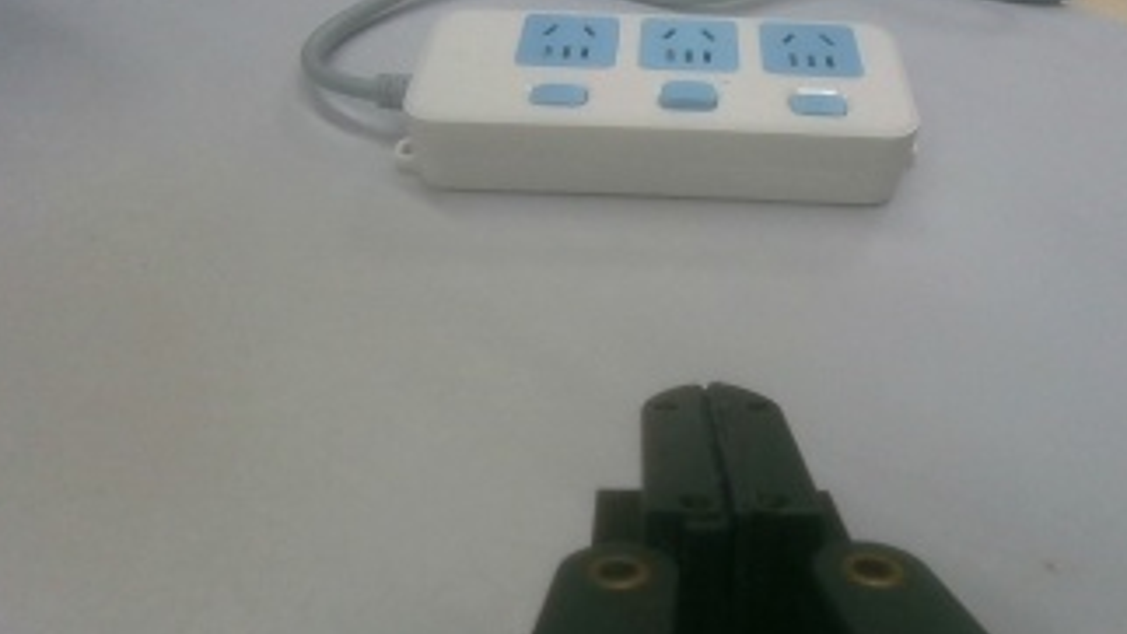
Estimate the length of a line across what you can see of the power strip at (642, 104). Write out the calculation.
True size ≈ 16.5 cm
Edges: (406, 96), (916, 115)
Size in pixels = sqrt((916 - 406)^2 + (115 - 96)^2) = 510 px
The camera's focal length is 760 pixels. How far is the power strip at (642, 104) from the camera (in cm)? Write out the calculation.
Depth = focal length * true size / size in pixels = 760 * 16.5 / 510 = 24.6 cm
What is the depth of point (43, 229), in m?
0.249
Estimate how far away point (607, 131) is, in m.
0.239
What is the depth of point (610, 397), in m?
0.211
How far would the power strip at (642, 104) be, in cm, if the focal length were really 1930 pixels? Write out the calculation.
Depth = focal length * true size / size in pixels = 1930 * 16.5 / 510 = 62.4 cm
